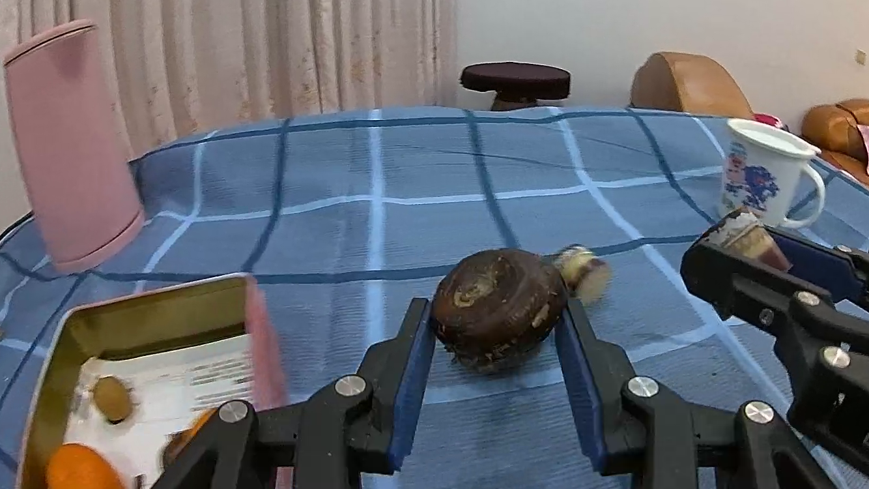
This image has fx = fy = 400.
required jaw opening for the dark brown round tuber seen at x=498, y=302 - 1.5 inches
camera depth of the blue checked cloth seen at x=371, y=227 - 12.5 inches
the dark brown round tuber seen at x=498, y=302 to the blue checked cloth seen at x=371, y=227 straight line - 9.3 inches
